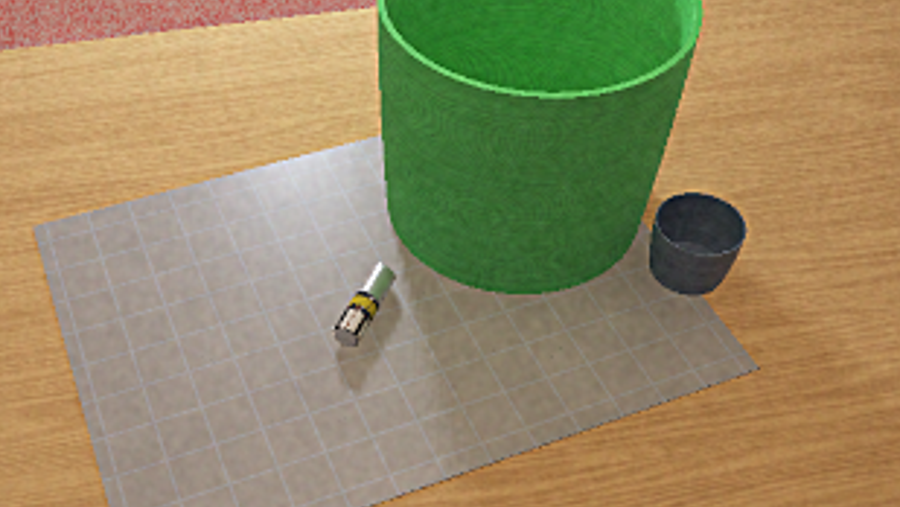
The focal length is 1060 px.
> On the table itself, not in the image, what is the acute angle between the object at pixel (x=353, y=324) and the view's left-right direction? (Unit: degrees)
69°
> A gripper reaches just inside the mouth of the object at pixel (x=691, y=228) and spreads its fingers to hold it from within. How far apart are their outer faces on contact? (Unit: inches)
2.6 inches
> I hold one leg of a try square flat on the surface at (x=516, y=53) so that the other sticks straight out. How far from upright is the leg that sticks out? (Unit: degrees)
87°
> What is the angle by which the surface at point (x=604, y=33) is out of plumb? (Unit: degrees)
2°
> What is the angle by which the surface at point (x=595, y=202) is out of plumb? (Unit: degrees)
3°
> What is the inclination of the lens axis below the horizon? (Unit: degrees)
46°
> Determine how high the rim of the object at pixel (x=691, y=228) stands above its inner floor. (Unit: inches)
1.9 inches
